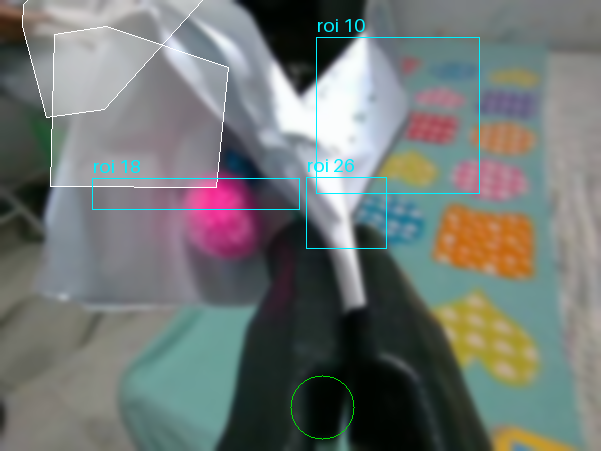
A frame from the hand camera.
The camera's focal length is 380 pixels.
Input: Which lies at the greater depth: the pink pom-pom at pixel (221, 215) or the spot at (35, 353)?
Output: The spot at (35, 353)
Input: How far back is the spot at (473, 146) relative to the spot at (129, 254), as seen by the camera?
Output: 667 mm
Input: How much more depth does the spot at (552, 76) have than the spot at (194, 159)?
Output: 882 mm
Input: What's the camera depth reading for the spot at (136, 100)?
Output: 84 mm
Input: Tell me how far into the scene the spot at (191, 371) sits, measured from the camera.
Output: 437 mm
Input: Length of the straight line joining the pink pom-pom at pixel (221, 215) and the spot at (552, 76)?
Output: 1178 mm
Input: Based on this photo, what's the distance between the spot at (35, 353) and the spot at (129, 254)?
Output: 1045 mm
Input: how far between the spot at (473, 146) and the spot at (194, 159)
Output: 767 mm
